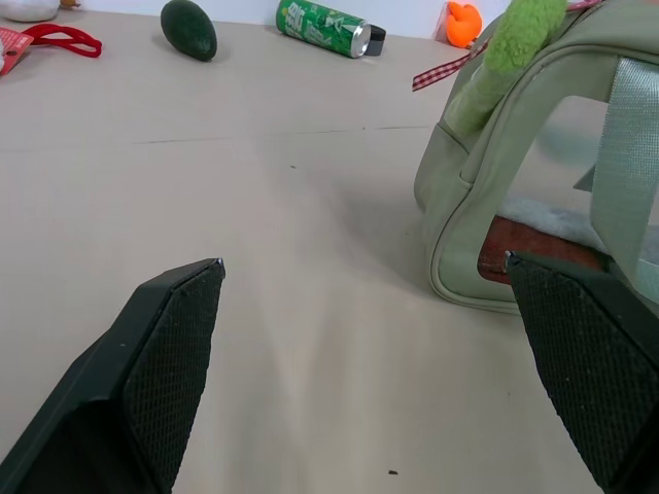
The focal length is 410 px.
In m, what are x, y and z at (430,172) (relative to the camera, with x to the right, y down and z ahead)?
(0.058, -0.046, 0.247)

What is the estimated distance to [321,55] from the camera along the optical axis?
58.9 cm

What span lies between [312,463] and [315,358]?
0.048 meters

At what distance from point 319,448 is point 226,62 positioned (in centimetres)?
46.0

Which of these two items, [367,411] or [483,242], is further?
[483,242]

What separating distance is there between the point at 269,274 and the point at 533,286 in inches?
6.16

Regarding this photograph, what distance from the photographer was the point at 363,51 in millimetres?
612

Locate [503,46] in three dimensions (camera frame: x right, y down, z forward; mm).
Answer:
(71, -86, 171)

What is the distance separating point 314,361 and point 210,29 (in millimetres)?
435

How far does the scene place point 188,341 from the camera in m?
0.077

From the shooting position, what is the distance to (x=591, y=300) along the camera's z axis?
0.233 ft

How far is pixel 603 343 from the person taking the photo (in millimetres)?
67

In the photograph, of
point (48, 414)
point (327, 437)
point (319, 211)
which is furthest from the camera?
point (319, 211)

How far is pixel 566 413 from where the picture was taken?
0.077 meters

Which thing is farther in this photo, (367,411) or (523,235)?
(523,235)

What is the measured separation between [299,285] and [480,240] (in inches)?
3.99

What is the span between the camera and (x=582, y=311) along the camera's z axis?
7.3cm

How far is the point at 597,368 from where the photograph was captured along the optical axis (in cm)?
6.8

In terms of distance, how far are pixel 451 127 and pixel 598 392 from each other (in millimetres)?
180

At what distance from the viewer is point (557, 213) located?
0.781 ft

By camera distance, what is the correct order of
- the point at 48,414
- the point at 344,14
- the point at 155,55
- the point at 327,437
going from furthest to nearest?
1. the point at 344,14
2. the point at 155,55
3. the point at 327,437
4. the point at 48,414

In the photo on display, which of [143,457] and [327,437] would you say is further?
[327,437]

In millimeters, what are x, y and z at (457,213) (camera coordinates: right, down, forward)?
(64, -18, 212)
